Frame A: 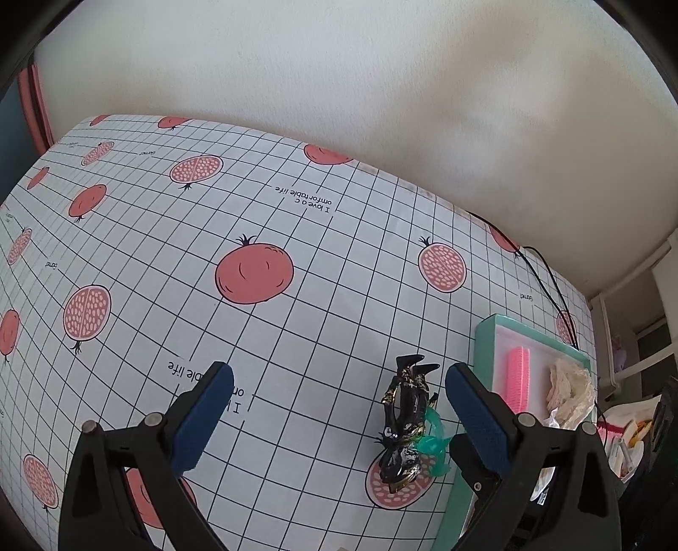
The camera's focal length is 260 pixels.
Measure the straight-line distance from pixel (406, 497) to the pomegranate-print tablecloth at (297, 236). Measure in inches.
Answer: About 10.2 inches
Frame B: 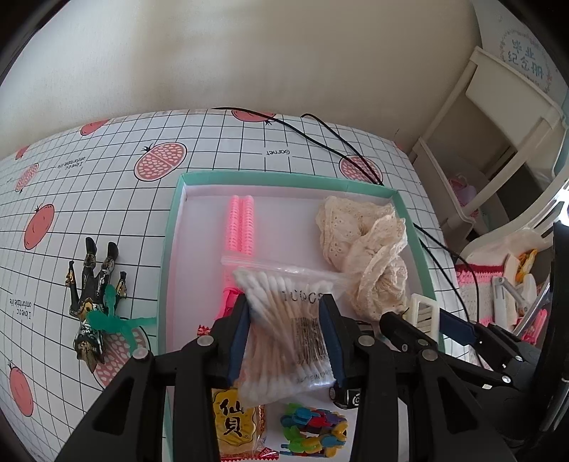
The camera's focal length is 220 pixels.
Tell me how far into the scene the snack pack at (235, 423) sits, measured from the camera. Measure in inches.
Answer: About 3.9 inches
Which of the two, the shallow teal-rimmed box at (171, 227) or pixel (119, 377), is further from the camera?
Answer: The shallow teal-rimmed box at (171, 227)
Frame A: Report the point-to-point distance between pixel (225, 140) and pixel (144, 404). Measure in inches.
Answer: About 13.5 inches
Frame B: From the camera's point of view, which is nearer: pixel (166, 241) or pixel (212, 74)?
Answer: Pixel (166, 241)
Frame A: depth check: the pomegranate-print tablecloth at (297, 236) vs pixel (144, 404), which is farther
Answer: The pomegranate-print tablecloth at (297, 236)
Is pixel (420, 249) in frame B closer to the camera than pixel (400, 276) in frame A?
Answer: Yep
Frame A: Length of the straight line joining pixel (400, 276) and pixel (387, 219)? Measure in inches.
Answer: About 3.0 inches
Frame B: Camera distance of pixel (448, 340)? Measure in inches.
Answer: About 7.0 inches
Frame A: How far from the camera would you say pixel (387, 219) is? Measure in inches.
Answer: About 11.4 inches
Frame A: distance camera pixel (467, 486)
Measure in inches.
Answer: About 5.8 inches
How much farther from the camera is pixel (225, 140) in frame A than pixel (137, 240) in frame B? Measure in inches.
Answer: 5.4 inches
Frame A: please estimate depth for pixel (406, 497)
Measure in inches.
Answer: About 6.2 inches
